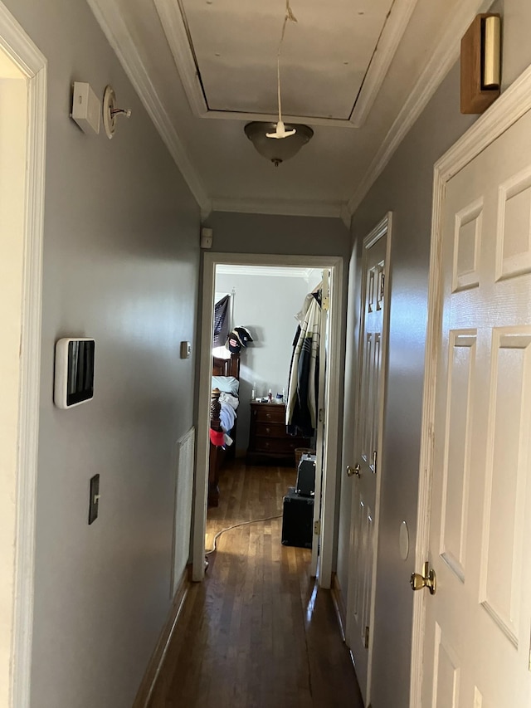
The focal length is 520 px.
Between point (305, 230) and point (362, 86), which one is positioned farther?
point (305, 230)

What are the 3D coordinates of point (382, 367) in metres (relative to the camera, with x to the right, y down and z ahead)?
(0.47, 0.05, 2.10)

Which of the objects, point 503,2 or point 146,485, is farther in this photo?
point 146,485

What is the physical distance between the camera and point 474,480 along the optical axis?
116 cm

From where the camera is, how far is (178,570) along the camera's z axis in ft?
9.52

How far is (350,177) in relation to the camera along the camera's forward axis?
268 centimetres

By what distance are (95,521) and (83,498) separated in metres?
0.15

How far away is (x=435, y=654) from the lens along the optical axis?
1392 millimetres

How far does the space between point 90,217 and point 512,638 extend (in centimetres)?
127

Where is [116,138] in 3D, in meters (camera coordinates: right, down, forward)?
(-0.42, -0.61, 1.49)

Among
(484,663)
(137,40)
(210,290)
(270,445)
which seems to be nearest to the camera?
(484,663)

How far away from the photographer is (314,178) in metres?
2.73

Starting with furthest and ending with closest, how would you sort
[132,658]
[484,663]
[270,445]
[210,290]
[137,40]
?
[270,445] > [210,290] > [132,658] > [137,40] > [484,663]

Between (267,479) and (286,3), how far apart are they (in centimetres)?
493

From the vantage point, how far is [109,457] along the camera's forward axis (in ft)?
5.07

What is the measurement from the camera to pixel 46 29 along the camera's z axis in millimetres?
1013

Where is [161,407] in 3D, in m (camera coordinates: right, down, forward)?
(-0.45, 0.23, 2.25)

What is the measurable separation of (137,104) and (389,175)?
41.1 inches

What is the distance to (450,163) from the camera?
4.51ft

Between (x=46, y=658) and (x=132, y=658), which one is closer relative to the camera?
(x=46, y=658)

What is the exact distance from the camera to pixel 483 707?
1.07 meters

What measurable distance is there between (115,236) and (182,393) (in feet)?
4.54

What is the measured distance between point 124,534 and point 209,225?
2006mm
